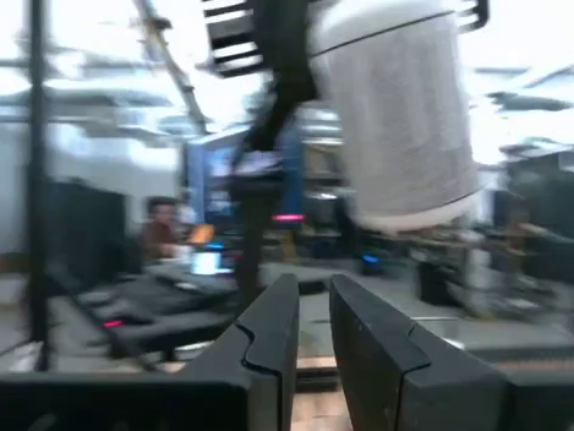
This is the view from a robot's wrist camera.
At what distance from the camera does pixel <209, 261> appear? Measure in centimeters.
126.4 centimeters
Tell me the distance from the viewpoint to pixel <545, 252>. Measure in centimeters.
410.5 centimeters
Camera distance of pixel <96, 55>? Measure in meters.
4.609 meters
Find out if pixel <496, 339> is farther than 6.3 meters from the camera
No
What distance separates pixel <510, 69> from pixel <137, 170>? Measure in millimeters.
4443 millimeters
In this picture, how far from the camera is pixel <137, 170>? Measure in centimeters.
490.8 centimeters
